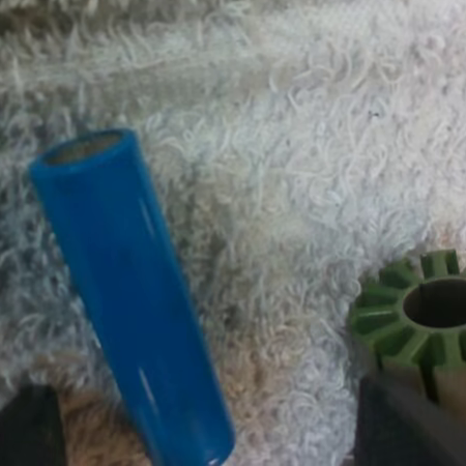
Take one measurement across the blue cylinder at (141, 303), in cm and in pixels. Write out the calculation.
True size ≈ 1.8 cm
Endpoints: (91, 321), (187, 288)
Size in pixels = √((187 - 91)² + (321 - 288)²) = 102 px
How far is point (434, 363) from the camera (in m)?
0.124
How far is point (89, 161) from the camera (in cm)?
9.5
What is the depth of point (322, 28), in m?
0.124
